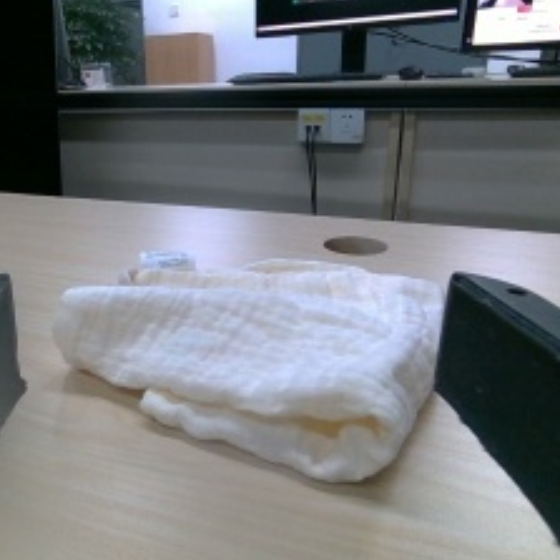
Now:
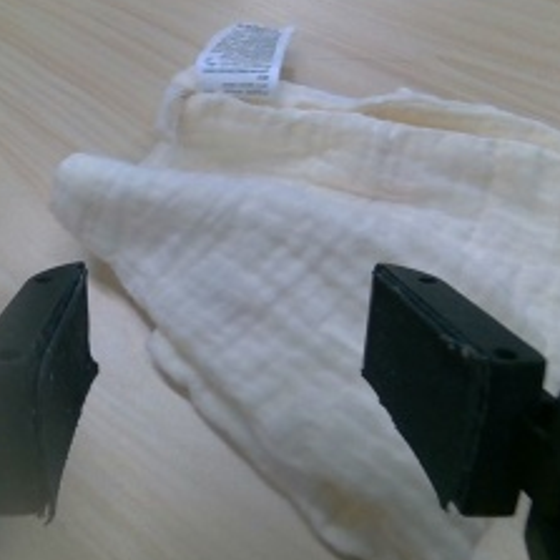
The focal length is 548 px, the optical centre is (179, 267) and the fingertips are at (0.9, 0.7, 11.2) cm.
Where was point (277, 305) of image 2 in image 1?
[232, 342]
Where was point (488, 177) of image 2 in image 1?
[328, 290]
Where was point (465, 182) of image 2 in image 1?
[316, 300]
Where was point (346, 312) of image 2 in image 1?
[276, 336]
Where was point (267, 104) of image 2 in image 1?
[189, 270]
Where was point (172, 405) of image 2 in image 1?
[171, 445]
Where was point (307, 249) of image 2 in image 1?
[242, 309]
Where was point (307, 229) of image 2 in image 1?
[238, 299]
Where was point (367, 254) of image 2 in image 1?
[278, 304]
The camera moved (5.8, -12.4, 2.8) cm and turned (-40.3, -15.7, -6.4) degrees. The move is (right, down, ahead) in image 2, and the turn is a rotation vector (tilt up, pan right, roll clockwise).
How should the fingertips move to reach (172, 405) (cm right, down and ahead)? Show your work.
Match in image 1: (171, 445)
Lens distortion: small
Corrected for the turn = (171, 445) rotated by (40.3, 15.7, 6.4) degrees = (335, 47)
Shift in y = 47 − 405 = -358 px
Pixels from centre = 47 − 267 = -220 px
Depth = (focal length × move down − pixels from centre × move ahead) ÷ shift = (548 × (-12.4) − (-220) × 2.8) ÷ (-358) = (-6795.2 − (-616)) ÷ (-358) = -6179.2 ÷ (-358) = 17.3 cm
Right of the camera = (x − centre x) × depth ÷ focal length = (172 − 179) × 17.3 ÷ 548 = -0.2 cm
Down from the camera = (y − centre y) × depth ÷ focal length = (405 − 267) × 17.3 ÷ 548 = 4.4 cm
Offset = (right, down, depth) − fingertips = (-0.2, 4.4, 17.3) − (0.9, 0.7, 11.2) = (-1.1, 3.7, 6.1) cm
Between the fingers? no
